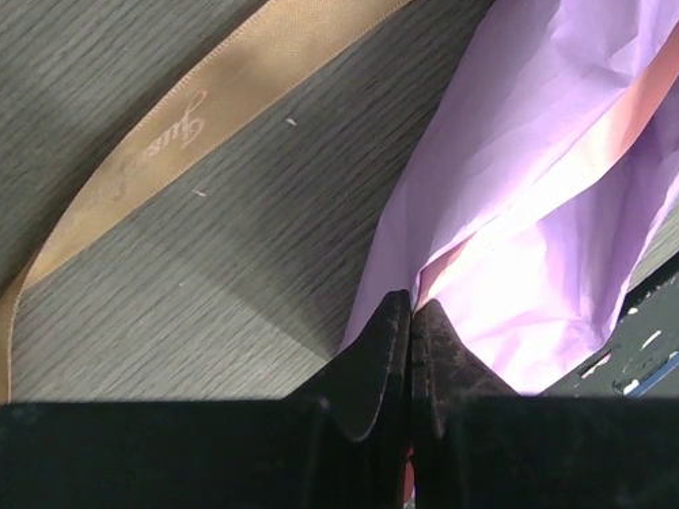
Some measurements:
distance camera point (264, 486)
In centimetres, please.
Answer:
3.2 centimetres
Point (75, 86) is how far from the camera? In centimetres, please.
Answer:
15.7 centimetres
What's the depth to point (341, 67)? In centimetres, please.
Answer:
17.1 centimetres
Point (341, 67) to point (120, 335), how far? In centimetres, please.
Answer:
11.3 centimetres
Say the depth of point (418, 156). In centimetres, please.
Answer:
14.9 centimetres
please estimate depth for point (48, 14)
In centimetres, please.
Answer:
14.6 centimetres
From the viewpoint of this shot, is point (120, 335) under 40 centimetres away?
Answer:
Yes
